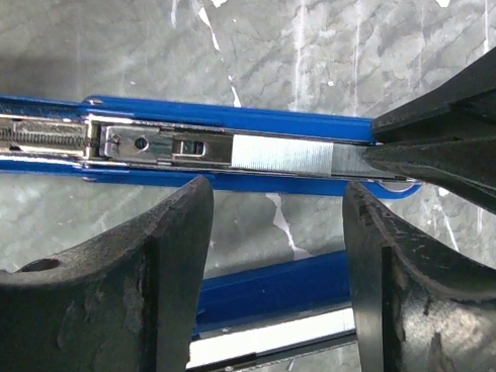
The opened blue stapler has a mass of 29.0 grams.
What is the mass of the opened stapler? 29.0 grams
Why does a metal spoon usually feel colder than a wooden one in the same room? Metal conducts heat away from your hand faster than wood does.
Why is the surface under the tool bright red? The surface isn't red; it is grey with pale, marble-like veins.
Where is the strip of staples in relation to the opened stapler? The strip of staples is in the metal channel of the opened stapler.
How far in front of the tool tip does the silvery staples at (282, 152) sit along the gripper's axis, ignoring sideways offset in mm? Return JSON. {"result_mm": 16}
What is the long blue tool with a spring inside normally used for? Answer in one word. Stapling
